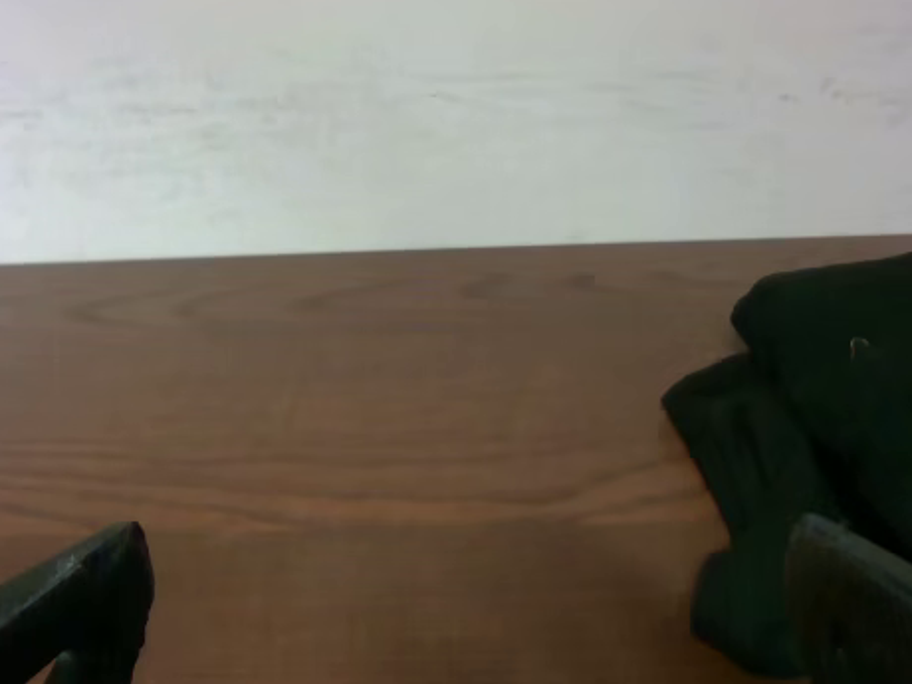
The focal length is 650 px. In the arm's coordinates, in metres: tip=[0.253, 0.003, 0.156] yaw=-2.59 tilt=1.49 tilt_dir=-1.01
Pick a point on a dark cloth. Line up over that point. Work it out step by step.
Dark cloth: at (901, 417)
Spot straight below the gripper: below the picture
Error right in the picture ≈ 0.188 m
Error up in the picture ≈ 0.168 m
Picture right, in the arm's axes = (cos(yaw), sin(yaw)) = (cos(-2.59), sin(-2.59)) = (-0.852, -0.524)
Picture up, in the arm's axes = (-sin(yaw), cos(yaw)) = (0.524, -0.852)
Move = error right · picture right + error up · picture up = 0.188 · (-0.852, -0.524) + 0.168 · (0.524, -0.852) = (-0.072, -0.242) m
New position = tip + move = (0.253, 0.003) + (-0.072, -0.242) = (0.181, -0.239) m
Length of the move = √((-0.072)² + (-0.242)²) = 0.252 m
Lined up already (within 0.02 m)? 0.252 ≥ 0.02, so no
